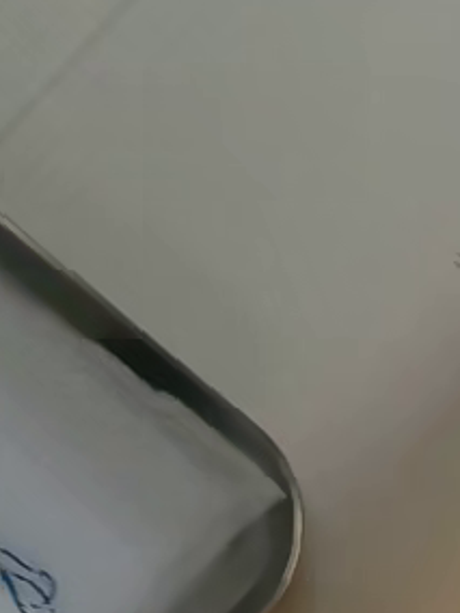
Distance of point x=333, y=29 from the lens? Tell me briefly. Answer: The picture puts point x=333, y=29 at a depth of 28.5 centimeters.
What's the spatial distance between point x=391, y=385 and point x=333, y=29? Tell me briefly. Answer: The distance of point x=391, y=385 from point x=333, y=29 is about 12.0 centimeters.
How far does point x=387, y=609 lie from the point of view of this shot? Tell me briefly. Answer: Point x=387, y=609 is at a depth of 28.9 centimeters.
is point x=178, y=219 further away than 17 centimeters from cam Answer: yes
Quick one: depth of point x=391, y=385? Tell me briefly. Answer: Point x=391, y=385 appears at a camera distance of 28.8 centimeters.
